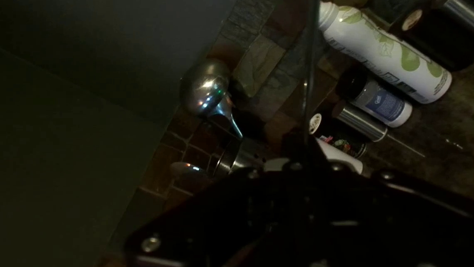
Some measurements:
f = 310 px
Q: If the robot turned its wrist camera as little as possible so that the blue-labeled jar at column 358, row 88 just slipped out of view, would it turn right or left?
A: Left.
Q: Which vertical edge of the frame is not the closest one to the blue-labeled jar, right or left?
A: Left.
